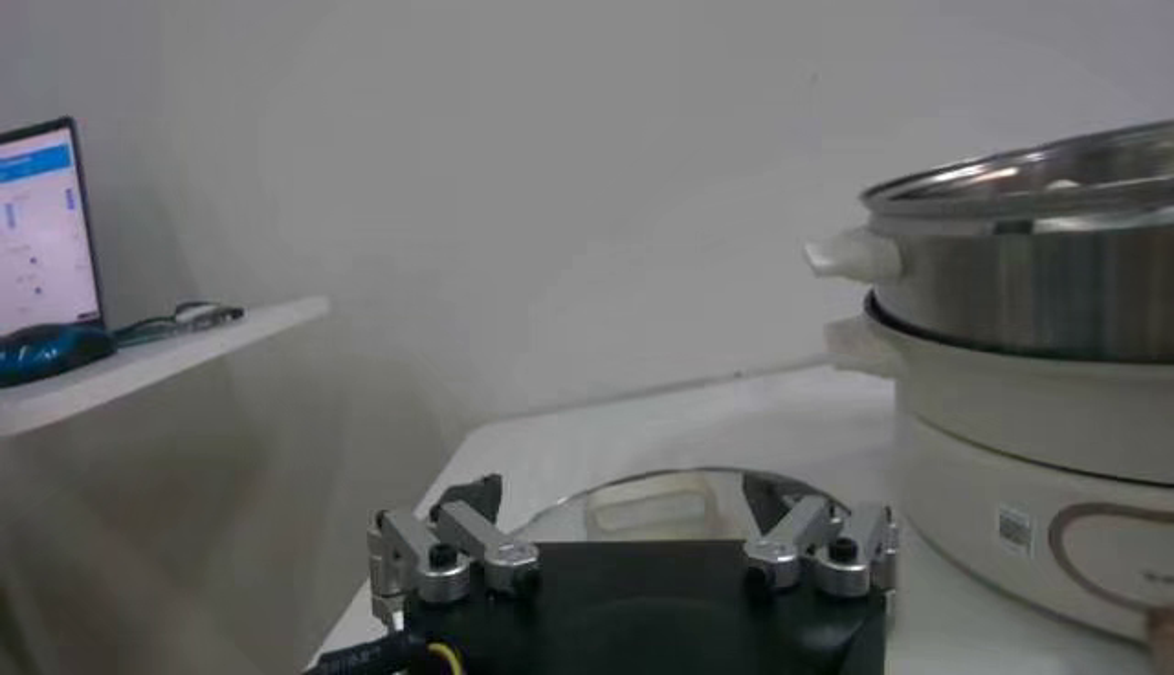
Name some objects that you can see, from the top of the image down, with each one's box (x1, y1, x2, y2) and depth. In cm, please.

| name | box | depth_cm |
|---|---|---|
| laptop | [0, 117, 105, 336] | 66.4 |
| stainless steel steamer pot | [805, 121, 1174, 363] | 24.3 |
| white electric cooker | [805, 123, 1174, 640] | 26.4 |
| blue computer mouse | [0, 325, 116, 387] | 44.1 |

